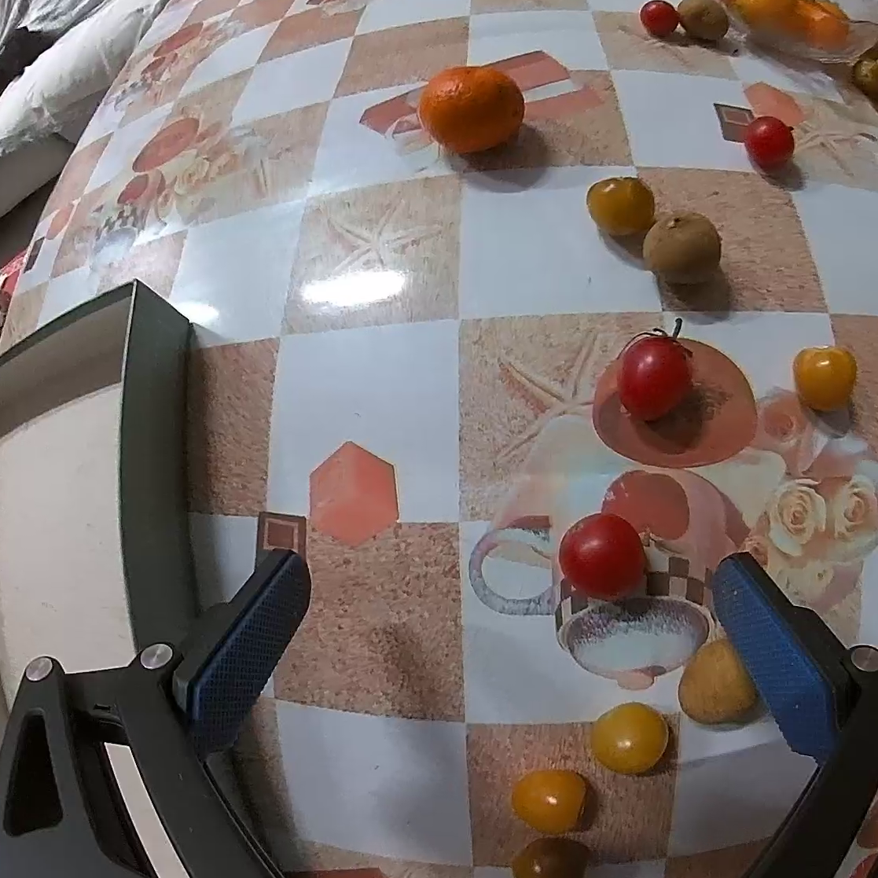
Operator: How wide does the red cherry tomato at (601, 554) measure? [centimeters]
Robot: 2.2
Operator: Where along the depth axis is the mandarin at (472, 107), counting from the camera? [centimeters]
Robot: 14.4
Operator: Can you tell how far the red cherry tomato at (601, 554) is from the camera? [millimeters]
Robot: 116
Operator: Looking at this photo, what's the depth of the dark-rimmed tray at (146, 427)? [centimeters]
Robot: 12.8
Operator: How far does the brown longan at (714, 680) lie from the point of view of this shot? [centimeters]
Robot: 10.6
